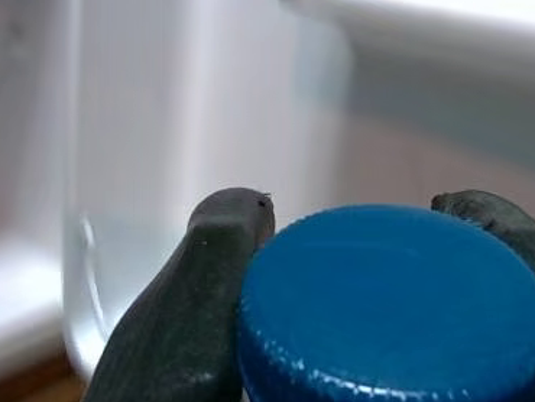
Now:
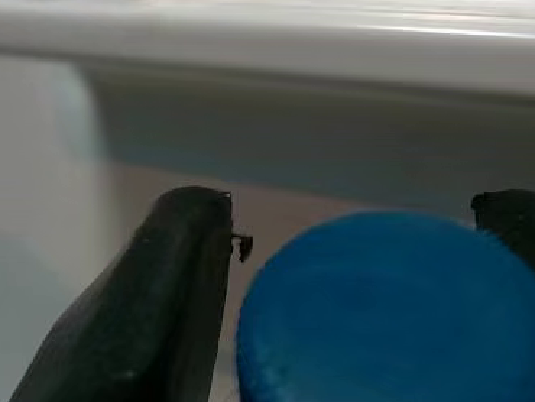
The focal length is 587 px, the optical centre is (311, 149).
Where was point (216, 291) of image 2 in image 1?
on the gripper
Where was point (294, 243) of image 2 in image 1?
on the gripper
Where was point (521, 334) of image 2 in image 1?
on the gripper
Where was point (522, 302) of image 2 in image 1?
on the gripper
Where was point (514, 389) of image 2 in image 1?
on the gripper
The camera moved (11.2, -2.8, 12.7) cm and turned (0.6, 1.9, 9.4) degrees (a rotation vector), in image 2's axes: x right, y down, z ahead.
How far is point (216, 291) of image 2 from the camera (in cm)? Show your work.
In image 1: it moves with the camera, so can't triangulate
Depth ~ 7.8 cm
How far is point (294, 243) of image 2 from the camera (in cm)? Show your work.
In image 1: it moves with the camera, so can't triangulate
Depth ~ 7.0 cm
